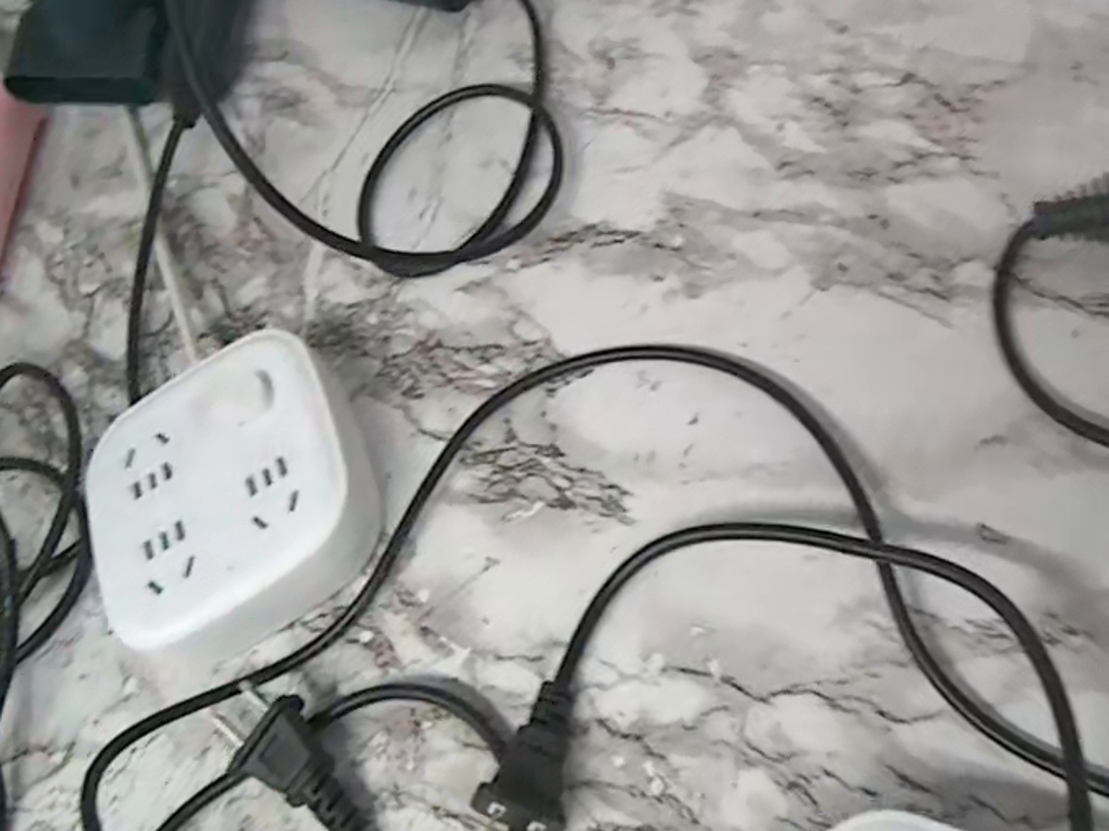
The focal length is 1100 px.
A grasp on the white power strip @ column 233, row 492 requires a jaw opening of about 4.2 inches.
The range from the camera to the white power strip @ column 233, row 492 is 15.4 inches.
